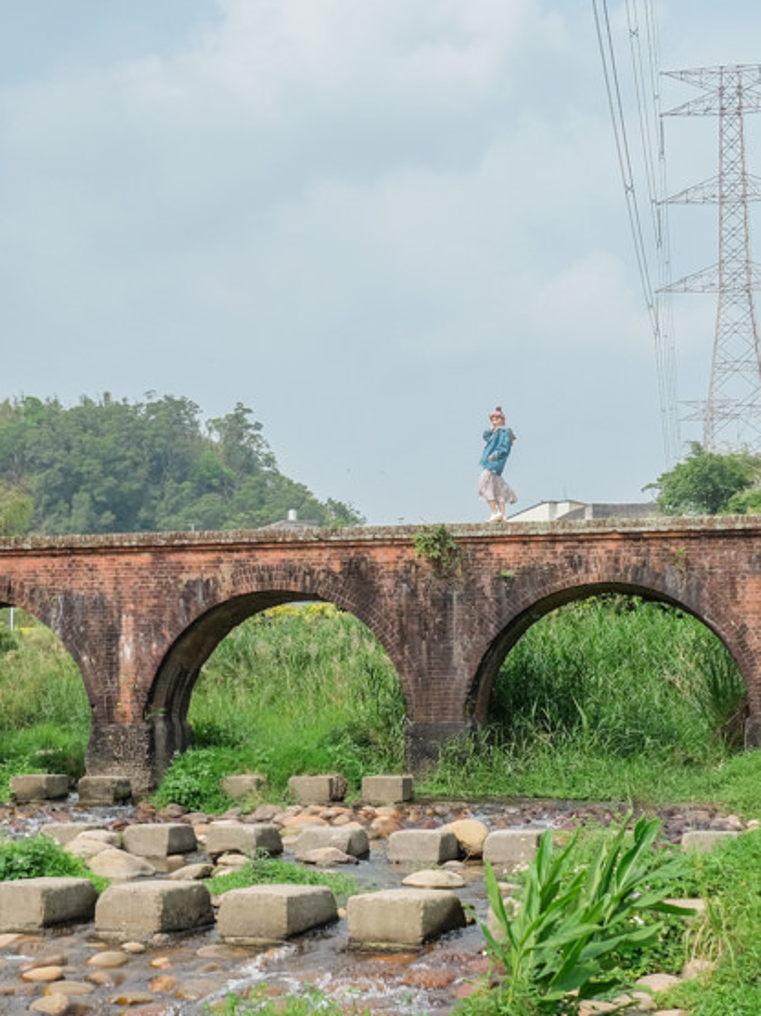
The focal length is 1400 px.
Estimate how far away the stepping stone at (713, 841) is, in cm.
797.7
